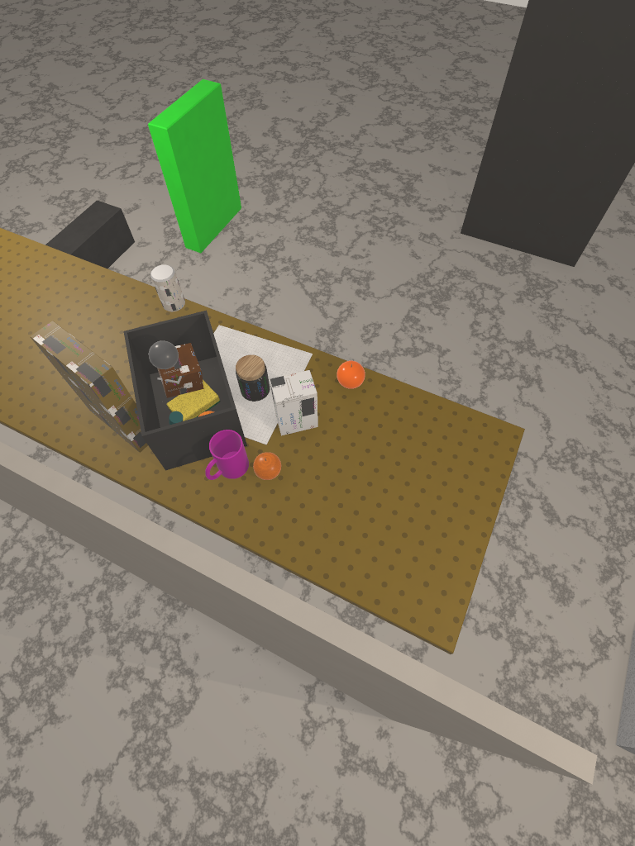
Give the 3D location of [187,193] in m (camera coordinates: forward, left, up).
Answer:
(2.126, 0.585, 1.032)

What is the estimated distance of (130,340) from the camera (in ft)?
3.685

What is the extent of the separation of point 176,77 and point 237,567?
3.960m

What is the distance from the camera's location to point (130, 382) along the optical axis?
125.3cm

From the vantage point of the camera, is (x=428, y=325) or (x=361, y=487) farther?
(x=428, y=325)

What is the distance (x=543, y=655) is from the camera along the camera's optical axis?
146.1cm

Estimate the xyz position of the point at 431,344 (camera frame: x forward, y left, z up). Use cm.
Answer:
(208.6, -50.1, 34.8)

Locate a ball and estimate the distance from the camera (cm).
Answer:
(163,354), 107.8 cm

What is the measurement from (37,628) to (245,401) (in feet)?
3.458

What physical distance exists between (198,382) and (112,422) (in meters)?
0.219

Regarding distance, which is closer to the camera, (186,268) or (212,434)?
(212,434)

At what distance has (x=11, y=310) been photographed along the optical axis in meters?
1.390

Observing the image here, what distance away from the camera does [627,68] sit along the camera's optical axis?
1.655m

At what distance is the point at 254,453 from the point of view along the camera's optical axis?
45.05 inches

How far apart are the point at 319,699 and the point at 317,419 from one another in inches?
34.44

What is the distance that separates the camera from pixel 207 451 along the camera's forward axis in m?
1.113

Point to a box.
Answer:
[92, 382]

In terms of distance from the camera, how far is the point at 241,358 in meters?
1.154

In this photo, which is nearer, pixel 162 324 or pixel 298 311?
pixel 162 324
